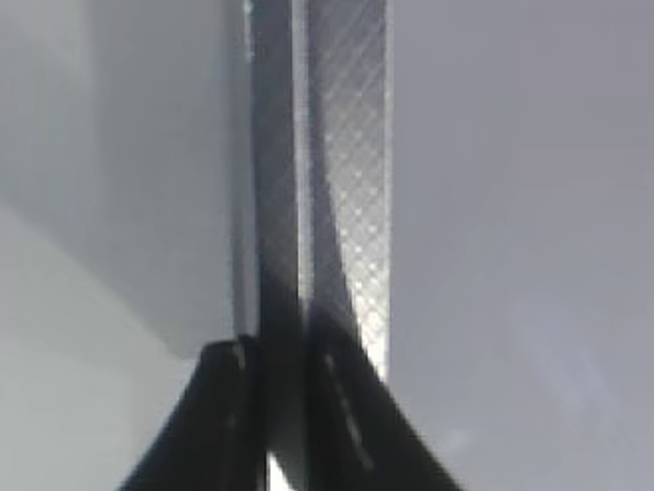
pixel <565, 233> depth value (inches) = 5.5
camera depth of pixel <529, 233> (inches) = 5.5
pixel <231, 92> distance from viewpoint (inches) = 5.0
viewer distance to pixel <249, 114> (inches) = 4.9
camera depth of pixel <273, 183> (inches) = 5.0
pixel <46, 388> distance from viewpoint (inches) = 5.6
straight-line distance pixel <529, 233> to pixel <273, 183> (inches) = 1.5
